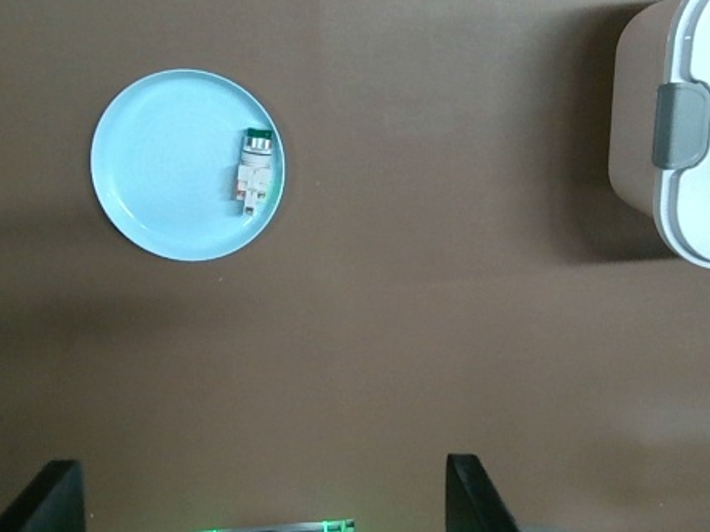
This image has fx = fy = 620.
Tell me the distance between the camera and point 397,516. Reply in plain English.
Approximately 74.1 centimeters.
Distance from camera: which is greater, point 706,528 or point 478,185? Reply in plain English.
Point 706,528 is further away.
Estimate how far point 478,185 lies from point 326,337 in the physical scene. Reply in plain English.
approx 22.3 centimeters
So how far away from us is point 192,450 in this picture? Reply in plain English.
Roughly 68.5 centimeters from the viewpoint.
How far back from the lens is point 326,337? Reply in plain English.
Looks like 66.0 centimeters.
What distance separates point 107,483 from the camera? Reply in plain English.
Its depth is about 68.7 centimeters.
Need depth of point 636,277 from the camera. Reply in plain English.
Depth: 67.8 centimeters.
Determine the distance from point 192,450 to point 397,516. Reply in plain English.
approx 25.3 centimeters
